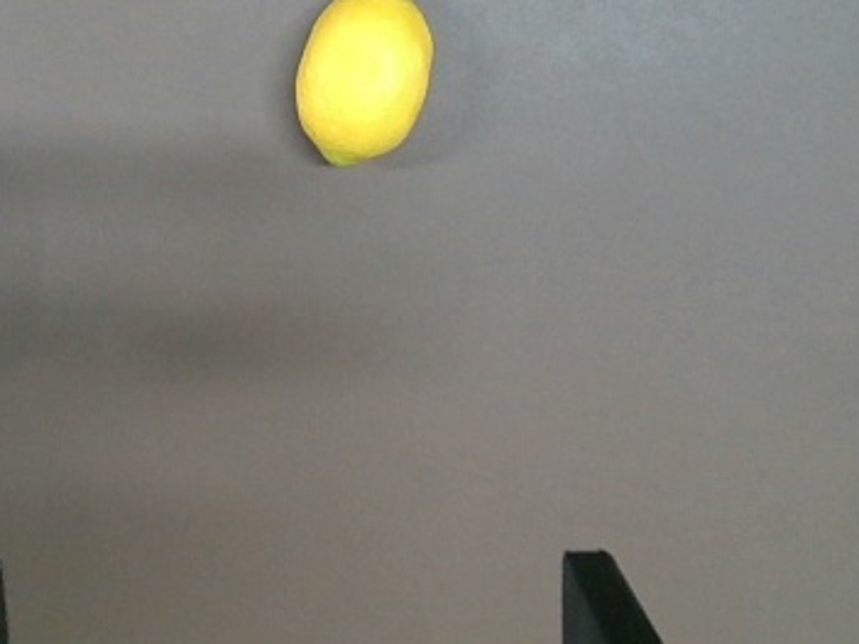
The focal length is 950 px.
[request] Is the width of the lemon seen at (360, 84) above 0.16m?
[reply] no
